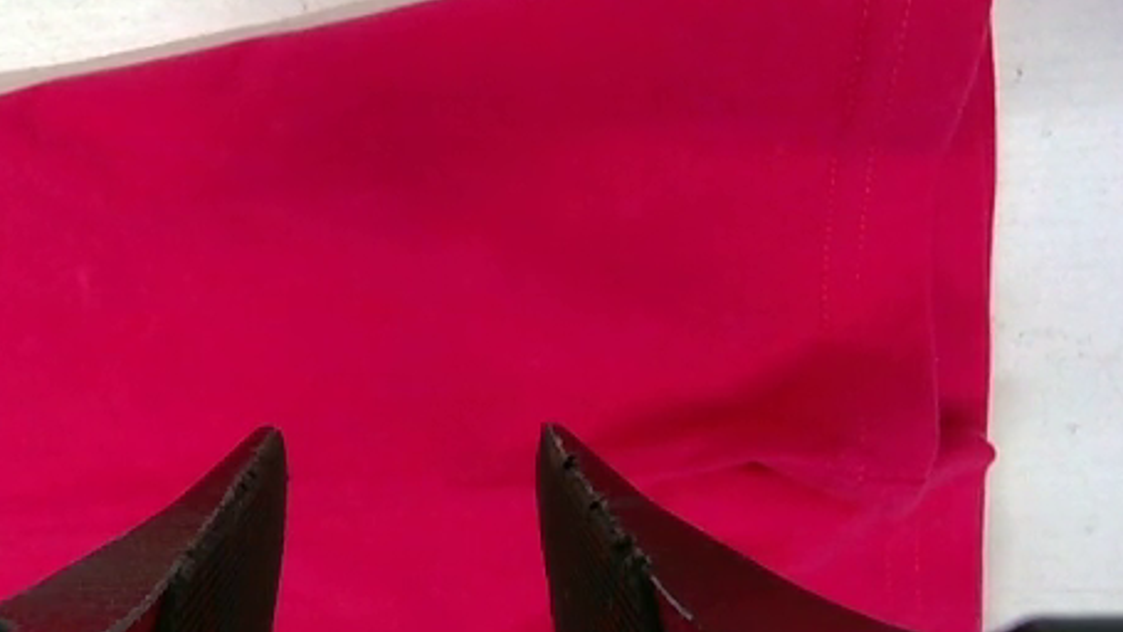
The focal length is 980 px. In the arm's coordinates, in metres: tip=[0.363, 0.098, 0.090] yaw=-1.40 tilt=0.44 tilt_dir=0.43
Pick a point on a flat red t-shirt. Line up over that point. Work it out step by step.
Flat red t-shirt: pixel (351, 248)
Spot straight below the gripper: (459, 234)
Offset right in the picture ≈ -0.025 m
Offset up in the picture ≈ -0.004 m
Picture right, in the arm's axes = (cos(yaw), sin(yaw)) = (cos(-1.40), sin(-1.40)) = (0.170, -0.985)
Picture up, in the arm's axes = (-sin(yaw), cos(yaw)) = (0.985, 0.170)
Move = offset right × picture right + offset up × picture up = -0.025 × (0.170, -0.985) + (-0.004) × (0.985, 0.170) = (-0.008, 0.024) m
Goal = tip + move = (0.363, 0.098) + (-0.008, 0.024) = (0.355, 0.122) m
Length of the move = √((-0.008)² + 0.024²) = 0.025 m
Lined up to begin with (within 0.02 m)? 0.025 ≥ 0.02, so no
